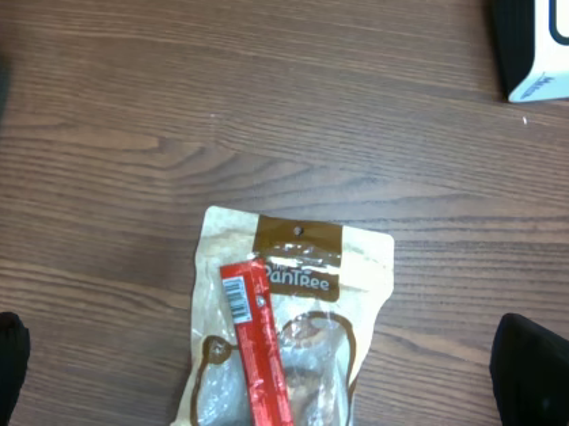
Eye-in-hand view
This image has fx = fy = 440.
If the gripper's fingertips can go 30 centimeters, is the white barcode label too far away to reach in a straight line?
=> No
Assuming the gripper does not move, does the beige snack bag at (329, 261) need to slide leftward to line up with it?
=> Yes
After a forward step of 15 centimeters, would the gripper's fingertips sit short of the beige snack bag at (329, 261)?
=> Yes
